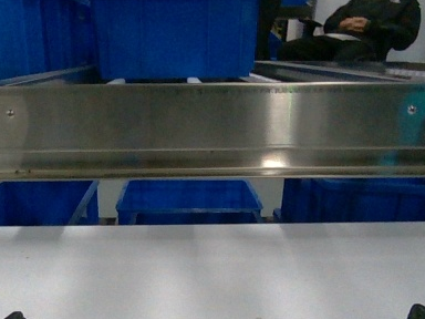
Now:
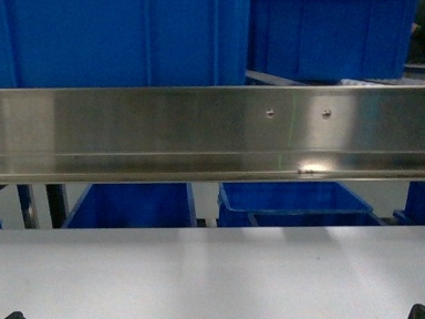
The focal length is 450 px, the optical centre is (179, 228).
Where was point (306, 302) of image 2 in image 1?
[60, 299]
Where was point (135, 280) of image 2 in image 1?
out of view
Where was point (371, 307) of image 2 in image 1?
[122, 303]
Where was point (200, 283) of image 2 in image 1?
out of view
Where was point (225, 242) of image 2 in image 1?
[23, 239]
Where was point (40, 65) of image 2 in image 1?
out of view
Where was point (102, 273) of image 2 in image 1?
out of view
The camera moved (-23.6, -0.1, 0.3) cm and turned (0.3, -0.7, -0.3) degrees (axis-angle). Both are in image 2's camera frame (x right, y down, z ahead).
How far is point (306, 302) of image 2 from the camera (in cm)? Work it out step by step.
Same point in image 1: (60, 299)
Lens distortion: small
Corrected for the turn = (60, 299) rotated by (-0.3, 0.7, 0.3) degrees = (65, 301)
Shift in x = 65 - 306 = -241 px
Pixels from centre = 65 - 179 = -114 px
Depth = (focal length * move right - pixels from centre * move ahead) / shift = (450 * (-23.6) - (-114) * 0.3) / (-241) = (-10620 - (-34.2)) / (-241) = -10585.8 / (-241) = 43.9 cm
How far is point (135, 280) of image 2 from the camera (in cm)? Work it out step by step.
Same point in image 1: out of view, so can't triangulate
Depth by eye ≈ 47.1 cm
